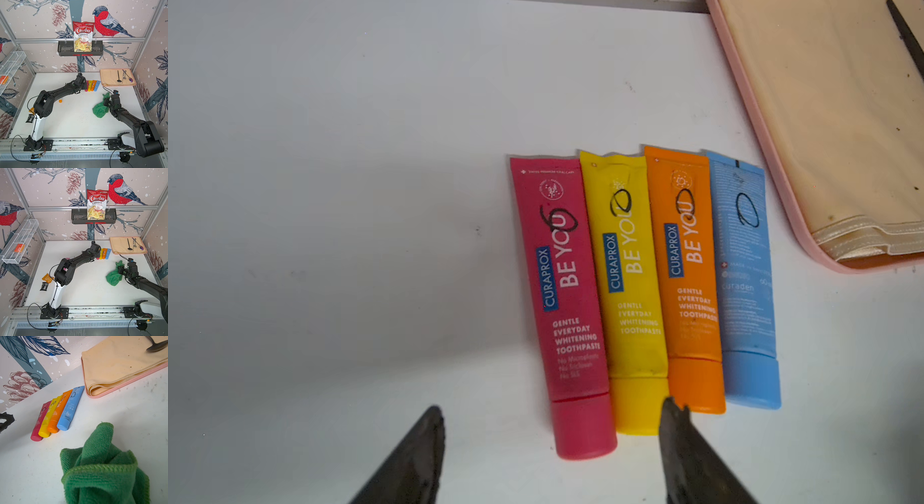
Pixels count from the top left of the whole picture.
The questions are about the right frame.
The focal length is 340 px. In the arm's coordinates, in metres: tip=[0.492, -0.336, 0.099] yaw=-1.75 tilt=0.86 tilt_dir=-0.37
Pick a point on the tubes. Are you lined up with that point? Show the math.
Tubes: at (634, 286)
Going straight down, the gripper lands at: (513, 398)
Gap right in the picture ≈ 0.058 m
Gap up in the picture ≈ 0.049 m
Picture right, in the arm's axes = (cos(yaw), sin(yaw)) = (cos(-1.75), sin(-1.75)) = (-0.178, -0.984)
Picture up, in the arm's axes = (-sin(yaw), cos(yaw)) = (0.984, -0.178)
Move = gap right × picture right + gap up × picture up = 0.058 × (-0.178, -0.984) + 0.049 × (0.984, -0.178) = (0.038, -0.066) m
New position = tip + move = (0.492, -0.336) + (0.038, -0.066) = (0.530, -0.402) m
Length of the move = √(0.038² + (-0.066)²) = 0.076 m
Lined up (within 0.02 m)? 0.076 ≥ 0.02, so no
